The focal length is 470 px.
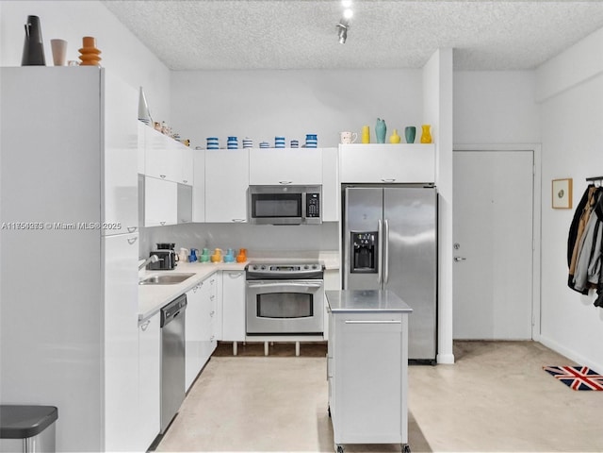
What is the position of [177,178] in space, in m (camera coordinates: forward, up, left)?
(4.24, 0.43, 1.11)

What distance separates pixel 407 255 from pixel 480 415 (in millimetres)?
1579

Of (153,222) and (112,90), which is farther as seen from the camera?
(153,222)

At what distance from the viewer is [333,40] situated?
4320 millimetres

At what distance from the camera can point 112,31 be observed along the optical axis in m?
3.71

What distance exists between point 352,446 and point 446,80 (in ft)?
11.0

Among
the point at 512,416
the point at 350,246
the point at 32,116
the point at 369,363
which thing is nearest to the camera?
the point at 32,116

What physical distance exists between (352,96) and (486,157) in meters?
1.61

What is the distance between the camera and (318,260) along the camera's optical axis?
5.23 metres

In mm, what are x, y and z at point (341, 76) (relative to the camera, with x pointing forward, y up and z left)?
(5211, 1645, -441)

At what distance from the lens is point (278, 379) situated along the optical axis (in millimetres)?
4043

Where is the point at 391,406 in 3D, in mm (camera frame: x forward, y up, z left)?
(2660, -1009, -506)

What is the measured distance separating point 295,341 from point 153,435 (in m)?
2.09

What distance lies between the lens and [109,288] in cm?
215

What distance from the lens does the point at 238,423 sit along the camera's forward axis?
3.20 meters

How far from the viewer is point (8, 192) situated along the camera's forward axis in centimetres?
207

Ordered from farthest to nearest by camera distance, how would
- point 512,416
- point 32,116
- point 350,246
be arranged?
point 350,246, point 512,416, point 32,116

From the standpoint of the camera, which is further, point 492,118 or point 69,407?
point 492,118

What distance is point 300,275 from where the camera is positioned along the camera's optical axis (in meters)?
4.66

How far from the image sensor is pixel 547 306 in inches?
198

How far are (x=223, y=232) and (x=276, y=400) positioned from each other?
7.30 ft

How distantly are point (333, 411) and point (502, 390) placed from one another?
170cm

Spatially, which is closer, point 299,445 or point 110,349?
point 110,349
